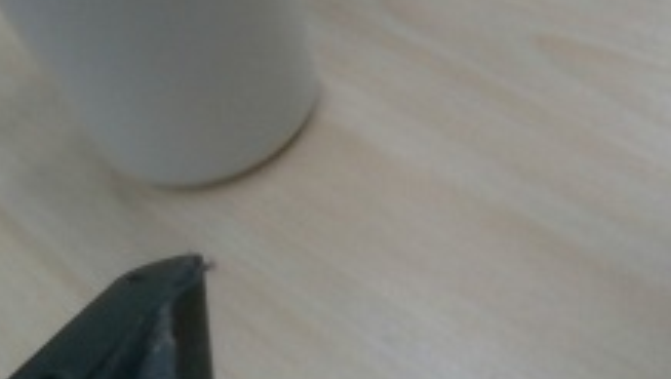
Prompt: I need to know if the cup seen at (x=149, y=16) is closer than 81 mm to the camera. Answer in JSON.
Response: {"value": false}

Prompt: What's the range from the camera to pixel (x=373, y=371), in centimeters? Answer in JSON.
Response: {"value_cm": 15.4}

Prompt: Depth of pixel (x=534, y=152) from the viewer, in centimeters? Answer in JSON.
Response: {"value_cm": 19.0}

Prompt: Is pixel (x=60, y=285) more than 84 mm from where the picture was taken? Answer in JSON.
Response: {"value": true}

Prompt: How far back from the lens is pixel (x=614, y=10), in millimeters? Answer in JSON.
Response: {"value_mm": 227}

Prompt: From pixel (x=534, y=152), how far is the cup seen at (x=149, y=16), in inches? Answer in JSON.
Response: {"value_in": 4.2}

